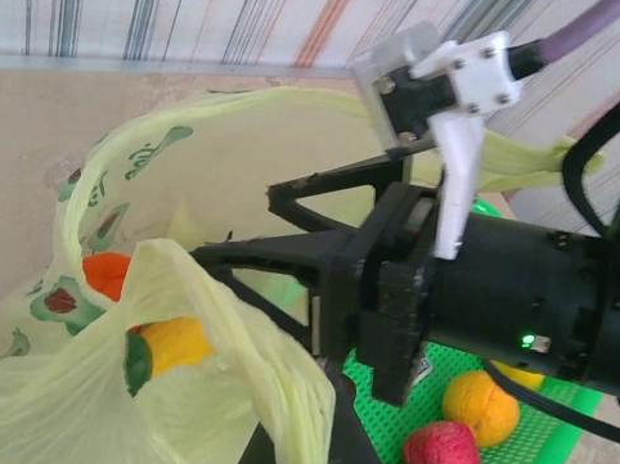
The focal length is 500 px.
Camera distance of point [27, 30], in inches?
21.0 in

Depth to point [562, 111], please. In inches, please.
30.7 in

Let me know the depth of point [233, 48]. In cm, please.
68.7 cm

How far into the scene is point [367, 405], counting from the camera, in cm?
50.1 cm

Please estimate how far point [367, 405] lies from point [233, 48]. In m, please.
0.493 m

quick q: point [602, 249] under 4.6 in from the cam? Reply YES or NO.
NO

